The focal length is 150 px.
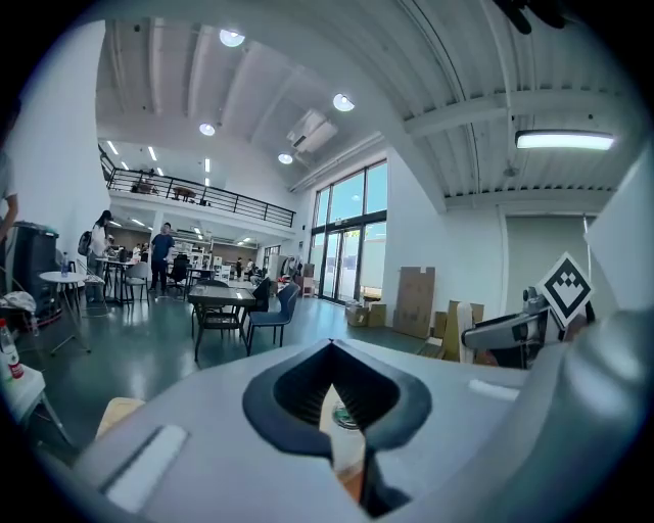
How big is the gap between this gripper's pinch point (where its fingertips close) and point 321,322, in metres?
3.052

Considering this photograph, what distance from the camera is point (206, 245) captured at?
4.710 metres

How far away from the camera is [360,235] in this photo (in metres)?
4.252

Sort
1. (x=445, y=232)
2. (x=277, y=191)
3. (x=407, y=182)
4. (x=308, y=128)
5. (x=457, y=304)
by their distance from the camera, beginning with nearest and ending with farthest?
(x=457, y=304)
(x=445, y=232)
(x=407, y=182)
(x=308, y=128)
(x=277, y=191)

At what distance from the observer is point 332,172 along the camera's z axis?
490.7 centimetres

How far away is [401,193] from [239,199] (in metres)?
5.460

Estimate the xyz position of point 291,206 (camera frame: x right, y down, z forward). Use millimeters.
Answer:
(-1631, -2503, 6558)

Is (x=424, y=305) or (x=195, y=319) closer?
(x=195, y=319)

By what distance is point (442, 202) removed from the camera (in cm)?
217.0

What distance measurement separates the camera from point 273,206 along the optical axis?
19.516ft

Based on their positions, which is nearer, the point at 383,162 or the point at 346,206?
the point at 383,162

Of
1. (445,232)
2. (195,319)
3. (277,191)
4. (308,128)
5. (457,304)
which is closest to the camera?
(195,319)

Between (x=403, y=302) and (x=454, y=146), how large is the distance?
2.551m

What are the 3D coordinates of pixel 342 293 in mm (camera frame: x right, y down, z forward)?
(436, 931, 4566)

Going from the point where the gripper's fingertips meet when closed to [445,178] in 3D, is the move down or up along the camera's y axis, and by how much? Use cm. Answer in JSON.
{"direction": "up", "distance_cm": 135.4}

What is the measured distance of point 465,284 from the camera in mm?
2125

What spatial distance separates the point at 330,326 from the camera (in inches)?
108.67

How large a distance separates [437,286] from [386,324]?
1.276 metres

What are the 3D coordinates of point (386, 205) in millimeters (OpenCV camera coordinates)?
(1503, -1470, 3698)

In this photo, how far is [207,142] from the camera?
12.994 feet

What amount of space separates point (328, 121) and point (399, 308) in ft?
16.478

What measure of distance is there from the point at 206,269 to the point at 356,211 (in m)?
4.297

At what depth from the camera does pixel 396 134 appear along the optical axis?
3.683 feet

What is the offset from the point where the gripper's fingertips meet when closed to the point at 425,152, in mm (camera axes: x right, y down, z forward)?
(1205, -1432, 1385)

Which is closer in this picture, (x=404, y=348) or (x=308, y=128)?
(x=404, y=348)

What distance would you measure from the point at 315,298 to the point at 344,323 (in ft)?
7.423

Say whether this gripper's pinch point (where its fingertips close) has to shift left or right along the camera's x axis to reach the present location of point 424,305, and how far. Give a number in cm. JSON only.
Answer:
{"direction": "right", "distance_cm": 165.6}
